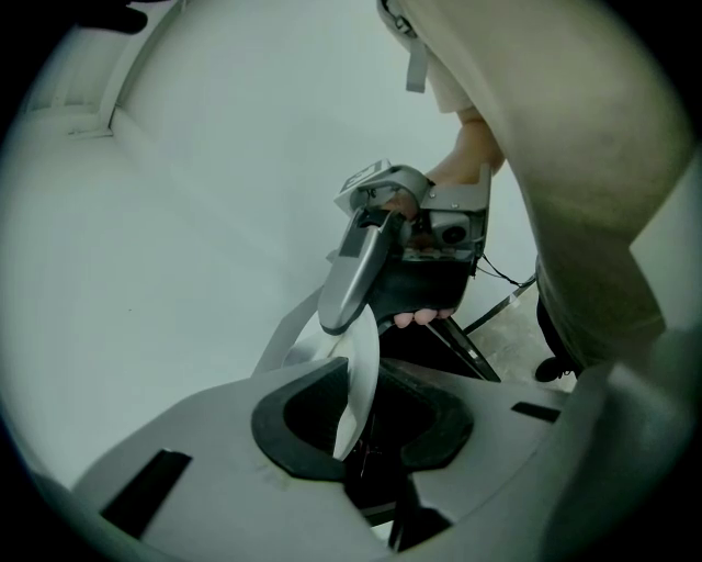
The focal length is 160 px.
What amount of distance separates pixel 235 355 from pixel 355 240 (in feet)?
1.698

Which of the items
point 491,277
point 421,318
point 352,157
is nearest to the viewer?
point 421,318

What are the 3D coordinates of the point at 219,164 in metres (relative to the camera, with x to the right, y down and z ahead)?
(-0.498, -0.432, 0.433)

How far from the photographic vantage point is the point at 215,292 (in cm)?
46.4

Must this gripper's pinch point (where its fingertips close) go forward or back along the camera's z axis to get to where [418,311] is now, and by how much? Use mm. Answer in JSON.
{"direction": "forward", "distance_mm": 34}

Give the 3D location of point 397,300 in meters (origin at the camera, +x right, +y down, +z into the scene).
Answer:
(0.039, 0.018, 0.150)

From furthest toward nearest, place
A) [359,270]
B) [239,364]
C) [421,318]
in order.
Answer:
[239,364] > [421,318] > [359,270]

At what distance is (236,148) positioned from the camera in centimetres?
41.9

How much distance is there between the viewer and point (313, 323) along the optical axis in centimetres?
14.6

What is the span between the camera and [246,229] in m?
0.553

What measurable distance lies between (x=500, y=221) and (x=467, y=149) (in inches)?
28.40

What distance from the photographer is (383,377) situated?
3.46 inches

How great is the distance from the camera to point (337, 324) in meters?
0.115

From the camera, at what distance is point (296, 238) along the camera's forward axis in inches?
23.21

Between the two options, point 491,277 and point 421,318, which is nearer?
point 421,318

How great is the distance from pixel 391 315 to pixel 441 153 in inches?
25.67

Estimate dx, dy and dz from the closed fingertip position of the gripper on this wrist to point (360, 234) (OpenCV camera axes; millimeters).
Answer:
(-4, -92, 22)

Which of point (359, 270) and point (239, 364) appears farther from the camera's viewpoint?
point (239, 364)

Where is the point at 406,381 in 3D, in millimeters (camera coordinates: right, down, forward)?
(25, 49, 72)

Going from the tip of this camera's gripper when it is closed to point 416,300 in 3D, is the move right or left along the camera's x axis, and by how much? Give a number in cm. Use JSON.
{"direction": "right", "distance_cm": 4.8}

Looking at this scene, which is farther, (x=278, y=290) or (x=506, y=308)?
(x=506, y=308)

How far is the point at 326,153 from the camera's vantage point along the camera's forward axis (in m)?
0.468

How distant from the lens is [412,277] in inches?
6.03

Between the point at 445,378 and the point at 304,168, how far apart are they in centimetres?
63.7

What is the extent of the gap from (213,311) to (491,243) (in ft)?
3.742

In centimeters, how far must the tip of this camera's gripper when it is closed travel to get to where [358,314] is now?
3.1
